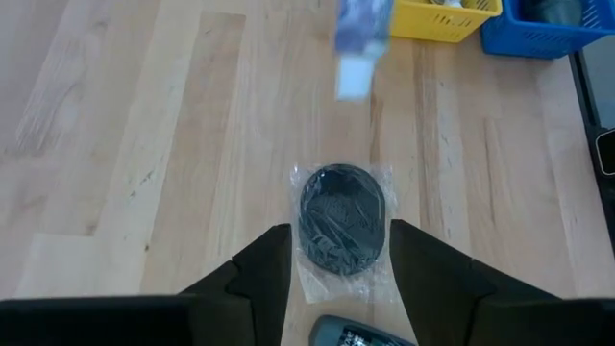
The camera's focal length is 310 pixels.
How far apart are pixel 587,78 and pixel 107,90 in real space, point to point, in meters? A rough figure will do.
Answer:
~0.51 m
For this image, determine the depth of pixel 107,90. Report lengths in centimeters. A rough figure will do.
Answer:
~30 cm
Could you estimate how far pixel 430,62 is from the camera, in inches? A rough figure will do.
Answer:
~13 in
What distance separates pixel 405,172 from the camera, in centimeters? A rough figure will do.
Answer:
~30 cm
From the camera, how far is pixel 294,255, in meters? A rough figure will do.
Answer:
~0.26 m
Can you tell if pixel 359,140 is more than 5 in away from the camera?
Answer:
Yes
